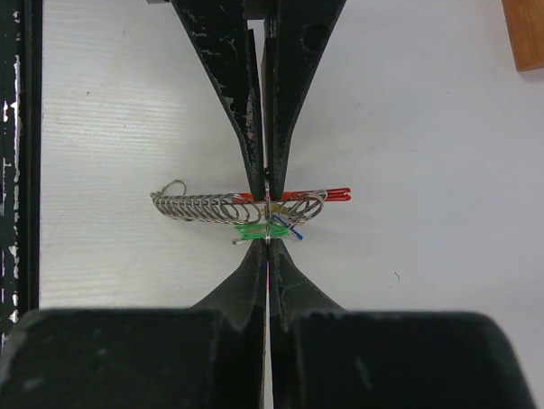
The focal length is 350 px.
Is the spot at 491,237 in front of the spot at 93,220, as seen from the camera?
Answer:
nope
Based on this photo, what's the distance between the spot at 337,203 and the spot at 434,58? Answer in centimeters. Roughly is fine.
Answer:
About 18cm, straight-line.
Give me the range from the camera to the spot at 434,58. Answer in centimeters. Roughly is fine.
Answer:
35cm.
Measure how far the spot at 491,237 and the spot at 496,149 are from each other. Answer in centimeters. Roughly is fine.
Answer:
They're about 9cm apart.
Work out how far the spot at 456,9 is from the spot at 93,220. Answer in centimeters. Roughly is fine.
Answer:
Around 40cm, point to point.
